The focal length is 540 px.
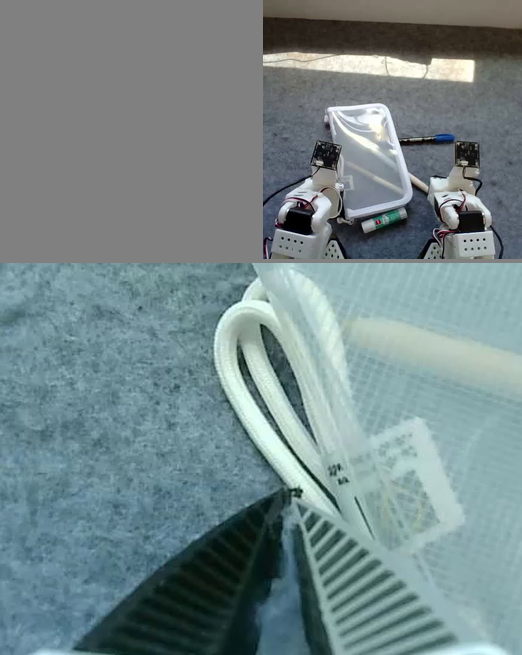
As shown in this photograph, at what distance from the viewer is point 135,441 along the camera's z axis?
145 mm

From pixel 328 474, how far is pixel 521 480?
48 mm

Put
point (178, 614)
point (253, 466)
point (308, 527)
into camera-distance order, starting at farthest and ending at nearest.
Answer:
point (253, 466) → point (308, 527) → point (178, 614)

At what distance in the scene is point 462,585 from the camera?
13.1 cm

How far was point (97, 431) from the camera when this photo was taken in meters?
0.146

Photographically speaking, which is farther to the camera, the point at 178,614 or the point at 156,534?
the point at 156,534

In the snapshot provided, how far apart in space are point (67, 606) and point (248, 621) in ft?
0.203

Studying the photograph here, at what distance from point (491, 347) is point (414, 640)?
0.269 ft

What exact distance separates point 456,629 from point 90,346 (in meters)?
0.113

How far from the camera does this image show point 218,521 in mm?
141

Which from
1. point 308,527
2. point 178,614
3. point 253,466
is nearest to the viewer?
point 178,614

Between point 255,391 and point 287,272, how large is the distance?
0.107 feet

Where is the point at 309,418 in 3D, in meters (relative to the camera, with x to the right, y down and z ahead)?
(0.012, -0.010, 0.138)

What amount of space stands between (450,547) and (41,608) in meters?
0.105

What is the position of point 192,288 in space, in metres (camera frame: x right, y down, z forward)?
(-0.018, -0.045, 0.144)

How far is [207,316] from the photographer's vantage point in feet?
0.469

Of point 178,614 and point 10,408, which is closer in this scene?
point 178,614

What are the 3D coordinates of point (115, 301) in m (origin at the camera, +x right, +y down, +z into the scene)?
(-0.039, -0.042, 0.146)

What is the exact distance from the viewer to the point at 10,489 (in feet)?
0.488

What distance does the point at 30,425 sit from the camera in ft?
0.487

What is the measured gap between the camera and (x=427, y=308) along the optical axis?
13.5 centimetres

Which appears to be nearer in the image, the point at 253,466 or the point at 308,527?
the point at 308,527

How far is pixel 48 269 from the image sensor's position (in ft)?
0.489
